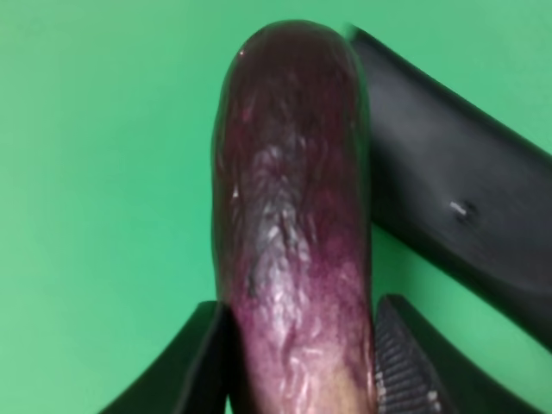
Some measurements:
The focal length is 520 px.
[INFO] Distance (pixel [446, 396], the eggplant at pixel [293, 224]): 4 centimetres.
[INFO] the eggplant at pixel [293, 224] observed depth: 10 centimetres.
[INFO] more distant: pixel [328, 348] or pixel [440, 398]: Pixel [328, 348].
